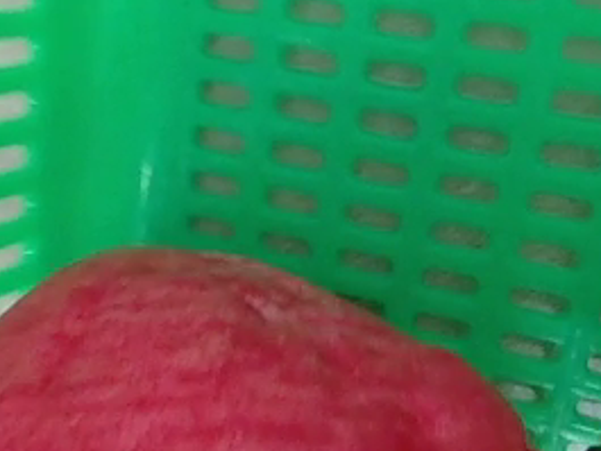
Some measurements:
**Question:** For this image, is point [193, 390] less than 4 cm away from the camera? Reply YES or NO.
**Answer:** NO.

**Question:** Depth to point [420, 291], please. Report lengths in cm. Digits only.
**Answer:** 12.5

**Question:** I'm checking: point [491, 279] further than 20 cm from the camera? Reply YES or NO.
**Answer:** NO.

**Question:** Which one is deeper in the image, point [561, 184] or point [162, 388]?
**Answer:** point [561, 184]

